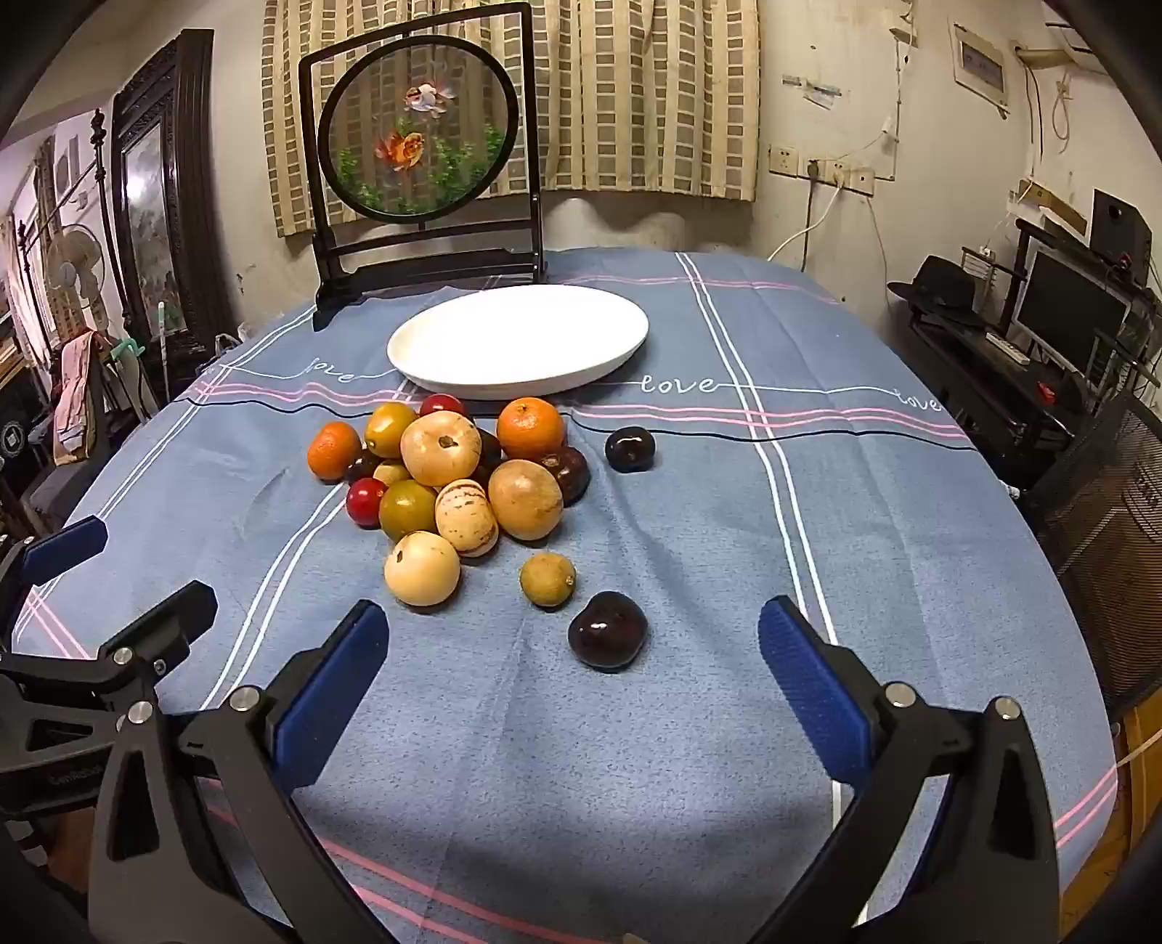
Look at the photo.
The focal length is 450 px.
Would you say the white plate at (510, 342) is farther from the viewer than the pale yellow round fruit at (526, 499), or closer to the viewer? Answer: farther
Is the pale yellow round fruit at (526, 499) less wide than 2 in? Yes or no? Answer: yes
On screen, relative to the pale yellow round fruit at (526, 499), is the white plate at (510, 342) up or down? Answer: up
